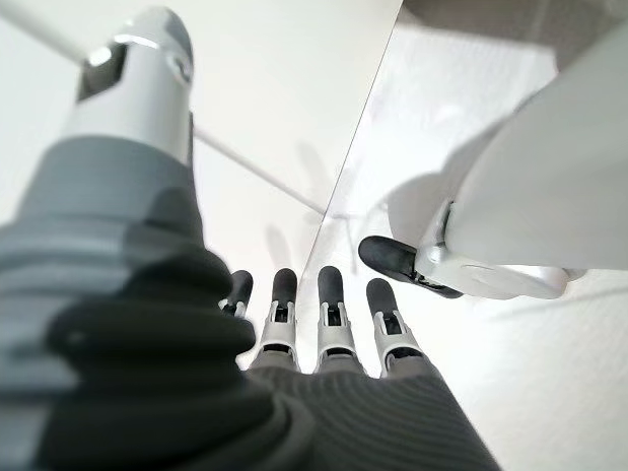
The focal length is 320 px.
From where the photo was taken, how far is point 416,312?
505 mm

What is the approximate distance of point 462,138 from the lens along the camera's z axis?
1.719 ft

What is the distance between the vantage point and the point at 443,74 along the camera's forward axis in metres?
0.538

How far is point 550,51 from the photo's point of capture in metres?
0.512

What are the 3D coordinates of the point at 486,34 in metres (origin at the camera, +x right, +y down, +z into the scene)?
(0.281, -0.331, 0.529)

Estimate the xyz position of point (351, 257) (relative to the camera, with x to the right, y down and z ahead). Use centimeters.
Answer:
(6.2, 3.6, 53.9)

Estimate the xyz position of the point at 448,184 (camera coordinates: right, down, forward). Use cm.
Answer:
(21.5, -8.4, 52.4)

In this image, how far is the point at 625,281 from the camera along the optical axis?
0.474 m

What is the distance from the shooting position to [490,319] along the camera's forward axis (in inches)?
19.36

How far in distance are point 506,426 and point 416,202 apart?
33.5 cm

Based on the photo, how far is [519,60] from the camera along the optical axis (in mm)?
518

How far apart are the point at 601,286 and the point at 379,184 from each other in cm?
33.0

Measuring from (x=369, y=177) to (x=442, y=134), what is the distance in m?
0.133

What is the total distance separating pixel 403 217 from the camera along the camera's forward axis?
1.751ft

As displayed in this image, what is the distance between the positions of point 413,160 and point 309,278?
0.264 metres

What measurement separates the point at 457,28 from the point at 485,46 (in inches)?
2.17

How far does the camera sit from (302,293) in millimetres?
551

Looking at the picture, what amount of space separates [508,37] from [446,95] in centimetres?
12.9
